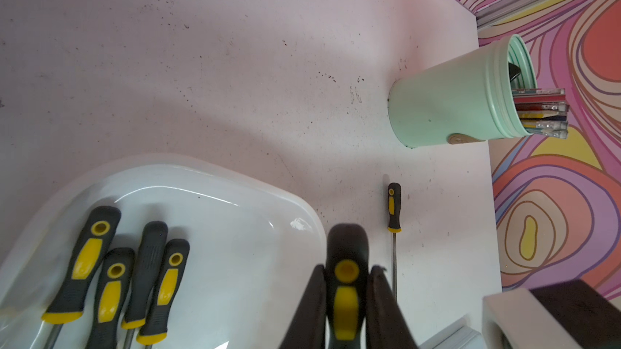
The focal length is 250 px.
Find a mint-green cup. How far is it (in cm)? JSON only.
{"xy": [452, 104], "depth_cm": 29.1}
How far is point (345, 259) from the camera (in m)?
0.085
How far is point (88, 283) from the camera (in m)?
0.150
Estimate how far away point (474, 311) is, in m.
0.463
